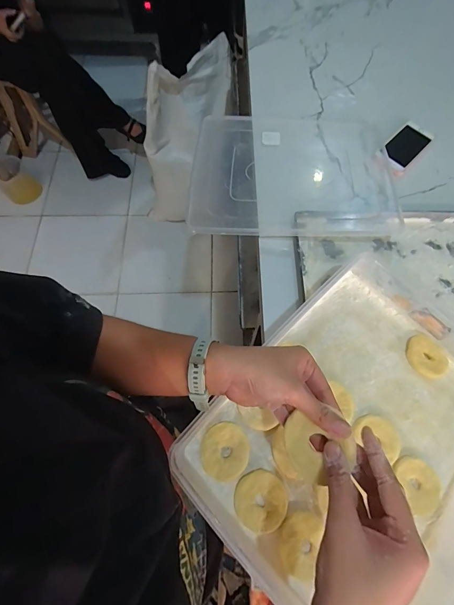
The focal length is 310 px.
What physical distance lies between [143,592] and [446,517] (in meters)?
0.358

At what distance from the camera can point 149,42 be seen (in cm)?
162.2

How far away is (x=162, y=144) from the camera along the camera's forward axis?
3.635 ft

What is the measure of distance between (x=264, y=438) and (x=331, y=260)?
287 mm

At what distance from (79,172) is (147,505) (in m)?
1.701

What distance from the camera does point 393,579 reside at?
210 millimetres

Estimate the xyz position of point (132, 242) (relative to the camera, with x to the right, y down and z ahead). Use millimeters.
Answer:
(-432, -282, 1437)

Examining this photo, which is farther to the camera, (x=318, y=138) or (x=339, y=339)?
(x=318, y=138)

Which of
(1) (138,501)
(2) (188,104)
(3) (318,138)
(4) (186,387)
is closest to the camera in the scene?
(1) (138,501)

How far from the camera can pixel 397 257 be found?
49.4 centimetres

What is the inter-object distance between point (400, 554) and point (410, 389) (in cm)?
24.2

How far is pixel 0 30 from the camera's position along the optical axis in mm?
963

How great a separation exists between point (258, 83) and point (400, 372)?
0.625m

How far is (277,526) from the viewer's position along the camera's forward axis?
35.9 cm

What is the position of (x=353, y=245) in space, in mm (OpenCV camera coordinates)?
(213, -98, 500)

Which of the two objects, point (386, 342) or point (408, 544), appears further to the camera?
point (386, 342)

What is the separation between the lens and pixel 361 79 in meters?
0.617

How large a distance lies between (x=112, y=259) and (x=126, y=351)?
124.0 centimetres

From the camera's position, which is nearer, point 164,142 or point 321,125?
point 321,125

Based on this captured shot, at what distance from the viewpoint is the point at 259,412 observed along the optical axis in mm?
394

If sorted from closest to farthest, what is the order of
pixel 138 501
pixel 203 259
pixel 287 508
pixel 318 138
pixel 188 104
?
pixel 138 501
pixel 287 508
pixel 318 138
pixel 188 104
pixel 203 259

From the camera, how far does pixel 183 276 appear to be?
4.469 ft

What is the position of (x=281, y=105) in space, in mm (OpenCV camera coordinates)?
(114, -413, 604)
